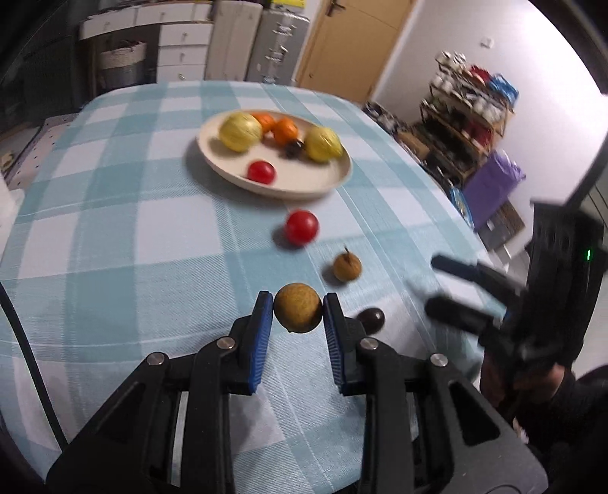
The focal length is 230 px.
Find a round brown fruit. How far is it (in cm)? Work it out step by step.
Position in the image: (298, 312)
Edges: (296, 282), (299, 333)
Apparent span = sqrt((299 - 296)^2 + (333 - 282)^2) = 51 px
Physical span: about 2.6 cm
Depth = focal length * physical span / apparent span = 230 * 2.6 / 51 = 11.7 cm
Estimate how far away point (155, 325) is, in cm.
15.7
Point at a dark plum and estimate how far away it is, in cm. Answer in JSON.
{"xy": [371, 318], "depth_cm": 19.3}
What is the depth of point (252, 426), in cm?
13.2
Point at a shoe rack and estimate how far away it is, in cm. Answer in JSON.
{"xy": [471, 103], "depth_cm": 123.1}
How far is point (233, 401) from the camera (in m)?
0.141
